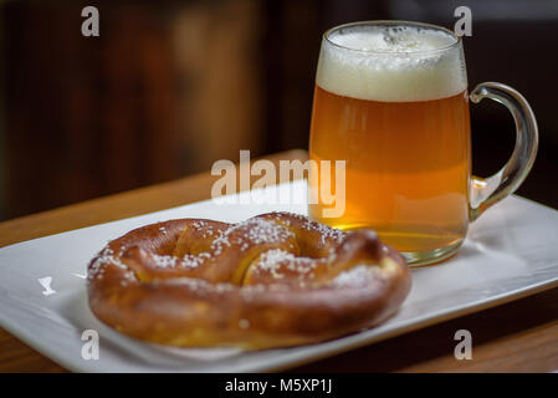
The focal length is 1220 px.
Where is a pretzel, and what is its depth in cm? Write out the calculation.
Pixel: (246, 282)
Opposite edges: (90, 285), (408, 280)
Size in the image = √((408 − 90)² + (285 − 280)²) = 318 px
Physical size ≈ 14.4 cm
Distance from the camera = focal length × physical size / size in the image = 1220 × 14.4 / 318 = 55.2 cm
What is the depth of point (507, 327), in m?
0.587
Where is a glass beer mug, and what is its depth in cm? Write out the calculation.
Pixel: (408, 136)
Opposite edges: (358, 24), (455, 250)
Size in the image = √((455 − 358)² + (250 − 24)²) = 246 px
Physical size ≈ 12.7 cm
Distance from the camera = focal length × physical size / size in the image = 1220 × 12.7 / 246 = 63.0 cm
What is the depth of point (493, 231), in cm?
68.1
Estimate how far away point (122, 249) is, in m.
0.582
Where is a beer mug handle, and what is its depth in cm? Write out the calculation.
Pixel: (518, 154)
Opposite edges: (475, 219), (516, 91)
Size in the image = √((516 − 475)² + (219 − 91)²) = 134 px
Physical size ≈ 7.3 cm
Distance from the camera = focal length × physical size / size in the image = 1220 × 7.3 / 134 = 66.5 cm
